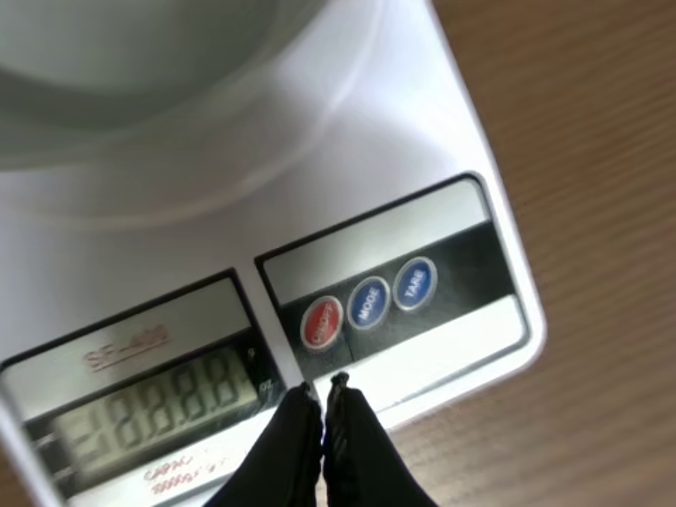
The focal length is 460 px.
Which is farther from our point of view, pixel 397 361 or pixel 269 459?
pixel 397 361

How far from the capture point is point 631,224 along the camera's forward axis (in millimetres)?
159

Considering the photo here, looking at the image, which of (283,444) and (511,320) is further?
(511,320)

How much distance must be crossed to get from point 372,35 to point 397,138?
0.028 m

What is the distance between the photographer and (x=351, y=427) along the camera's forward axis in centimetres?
7.5

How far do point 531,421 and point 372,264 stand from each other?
82 mm

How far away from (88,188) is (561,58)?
0.154 metres

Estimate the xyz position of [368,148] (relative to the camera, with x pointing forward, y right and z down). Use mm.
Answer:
(126, 8, -29)

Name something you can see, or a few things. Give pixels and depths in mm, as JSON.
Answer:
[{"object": "red button", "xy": [323, 323], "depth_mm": 128}, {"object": "scale", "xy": [438, 351], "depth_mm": 135}, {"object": "display", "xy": [148, 406], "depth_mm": 122}]

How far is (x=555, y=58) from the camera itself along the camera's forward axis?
15.7 cm

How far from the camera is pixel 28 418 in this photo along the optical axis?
0.117 meters

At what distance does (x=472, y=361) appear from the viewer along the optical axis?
0.137m

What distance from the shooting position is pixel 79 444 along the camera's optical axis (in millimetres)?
120

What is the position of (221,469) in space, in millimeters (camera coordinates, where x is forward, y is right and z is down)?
(127, -33, 61)

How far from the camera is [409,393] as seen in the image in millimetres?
134

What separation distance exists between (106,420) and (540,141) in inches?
6.24

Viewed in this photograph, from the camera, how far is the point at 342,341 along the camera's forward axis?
0.129 metres

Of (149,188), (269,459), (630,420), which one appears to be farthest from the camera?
(630,420)
